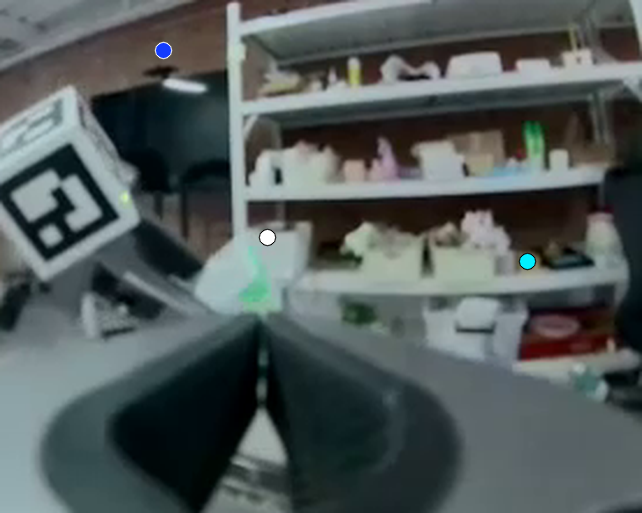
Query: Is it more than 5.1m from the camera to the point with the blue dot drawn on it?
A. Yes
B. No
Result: B.
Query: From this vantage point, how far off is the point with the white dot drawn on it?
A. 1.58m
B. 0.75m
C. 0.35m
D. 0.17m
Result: A.
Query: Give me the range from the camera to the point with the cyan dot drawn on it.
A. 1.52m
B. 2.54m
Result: A.
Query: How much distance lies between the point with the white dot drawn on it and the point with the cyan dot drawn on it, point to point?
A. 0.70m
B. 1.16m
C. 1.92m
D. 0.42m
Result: B.
